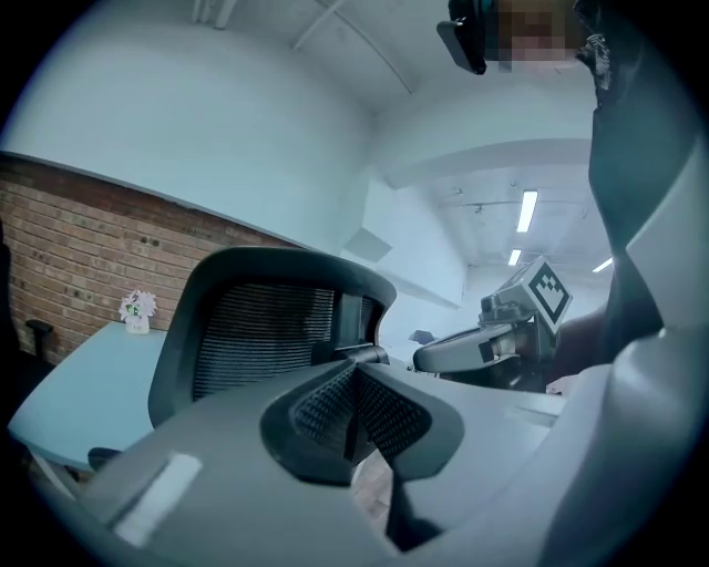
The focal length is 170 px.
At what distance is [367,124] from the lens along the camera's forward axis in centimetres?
138.2

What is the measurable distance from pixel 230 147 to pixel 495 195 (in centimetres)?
311.2

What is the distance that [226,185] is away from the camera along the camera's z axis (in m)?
0.705

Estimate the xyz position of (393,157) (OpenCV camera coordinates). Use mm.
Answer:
(331, -1017, 1191)

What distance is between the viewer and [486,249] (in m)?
3.326

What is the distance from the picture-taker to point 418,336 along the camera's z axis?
2.267 meters

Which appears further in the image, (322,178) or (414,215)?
(414,215)

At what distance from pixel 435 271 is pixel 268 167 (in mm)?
2615

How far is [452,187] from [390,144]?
1.423m

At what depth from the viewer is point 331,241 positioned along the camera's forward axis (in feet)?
4.088

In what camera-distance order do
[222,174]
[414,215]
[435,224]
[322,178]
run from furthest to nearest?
[435,224] → [414,215] → [322,178] → [222,174]

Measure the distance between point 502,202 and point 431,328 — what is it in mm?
2428

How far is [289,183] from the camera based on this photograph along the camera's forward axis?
962 mm

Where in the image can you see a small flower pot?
[137, 310]

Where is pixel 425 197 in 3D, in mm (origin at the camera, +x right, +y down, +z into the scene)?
(1094, -1252, 2280)

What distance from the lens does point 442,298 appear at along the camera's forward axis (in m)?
2.850

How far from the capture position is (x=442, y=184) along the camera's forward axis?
6.843 feet

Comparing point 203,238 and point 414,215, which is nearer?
point 203,238
